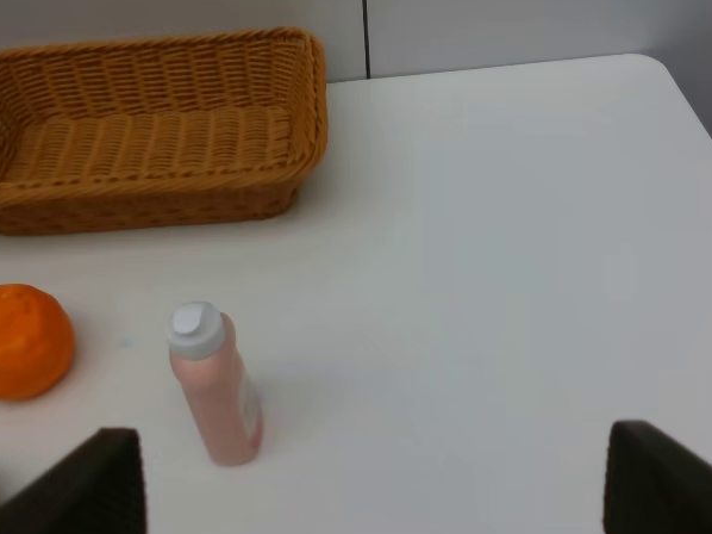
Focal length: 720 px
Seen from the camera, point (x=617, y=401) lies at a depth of 17.1 inches.
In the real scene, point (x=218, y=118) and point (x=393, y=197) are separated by 7.4 inches, point to point.
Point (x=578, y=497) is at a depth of 15.5 inches.
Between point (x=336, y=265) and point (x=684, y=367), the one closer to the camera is point (x=684, y=367).
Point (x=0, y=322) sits 17.0 inches from the camera.
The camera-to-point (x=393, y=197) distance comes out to 22.5 inches.
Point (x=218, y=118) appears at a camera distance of 25.5 inches.
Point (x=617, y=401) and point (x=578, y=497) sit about 2.8 inches from each other.
